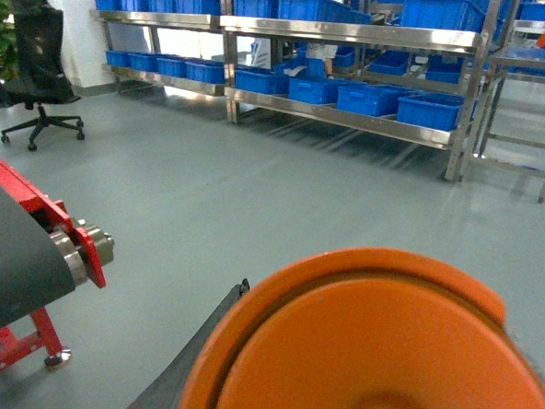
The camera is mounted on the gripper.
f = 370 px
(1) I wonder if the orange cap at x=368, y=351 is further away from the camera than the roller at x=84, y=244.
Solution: Nope.
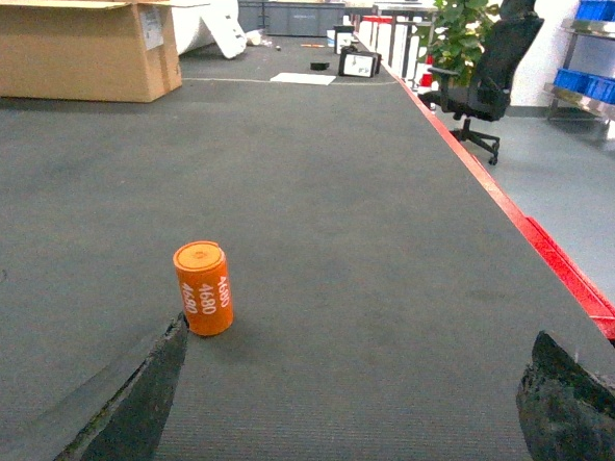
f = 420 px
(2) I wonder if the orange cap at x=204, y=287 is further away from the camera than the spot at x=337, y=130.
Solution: Nope.
